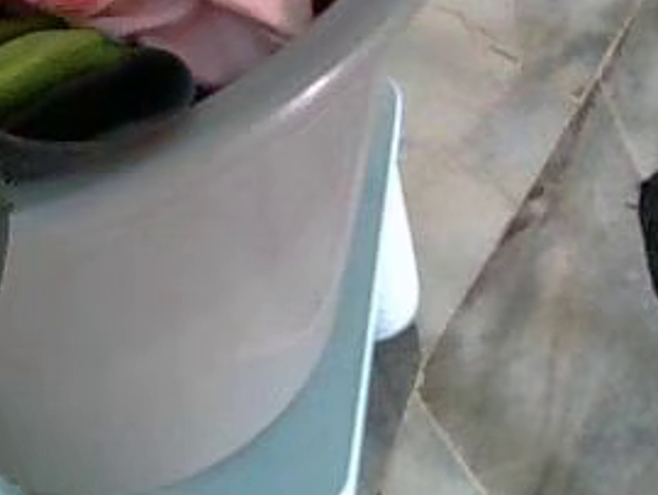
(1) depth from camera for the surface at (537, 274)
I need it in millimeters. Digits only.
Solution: 838
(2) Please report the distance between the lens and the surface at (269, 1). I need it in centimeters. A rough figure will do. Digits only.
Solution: 23
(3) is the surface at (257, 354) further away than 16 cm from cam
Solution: Yes
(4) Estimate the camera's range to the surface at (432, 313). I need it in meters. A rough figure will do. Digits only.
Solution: 0.82
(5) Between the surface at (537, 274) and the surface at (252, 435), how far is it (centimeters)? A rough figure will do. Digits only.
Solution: 43
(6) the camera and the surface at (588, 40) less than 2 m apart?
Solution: Yes
